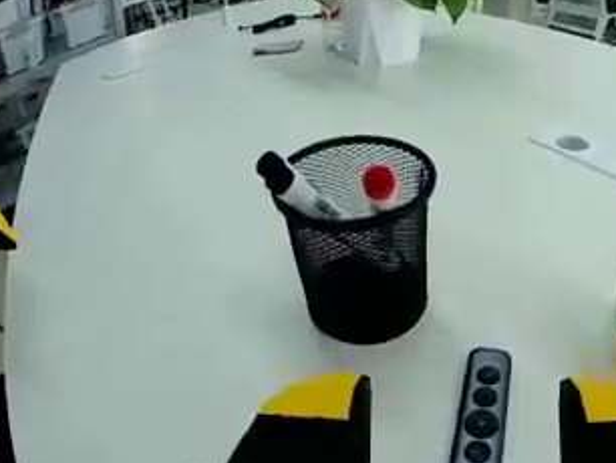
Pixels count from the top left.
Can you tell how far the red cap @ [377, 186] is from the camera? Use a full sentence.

The distance from the camera to the red cap @ [377, 186] is 17.7 cm.

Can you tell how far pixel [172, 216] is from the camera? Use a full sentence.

The distance from the camera to pixel [172, 216] is 39.8 cm.

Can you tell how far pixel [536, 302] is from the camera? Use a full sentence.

The distance from the camera to pixel [536, 302] is 24.8 cm.

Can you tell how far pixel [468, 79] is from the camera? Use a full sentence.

The distance from the camera to pixel [468, 79] is 59.0 cm.

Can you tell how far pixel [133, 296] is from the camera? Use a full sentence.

The distance from the camera to pixel [133, 296] is 31.9 cm.

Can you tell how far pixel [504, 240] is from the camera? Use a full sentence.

The distance from the camera to pixel [504, 240] is 30.0 cm.

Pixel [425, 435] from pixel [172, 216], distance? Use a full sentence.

The distance of pixel [425, 435] from pixel [172, 216] is about 29.9 cm.

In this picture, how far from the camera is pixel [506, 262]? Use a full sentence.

The distance from the camera to pixel [506, 262] comes out to 28.2 cm.

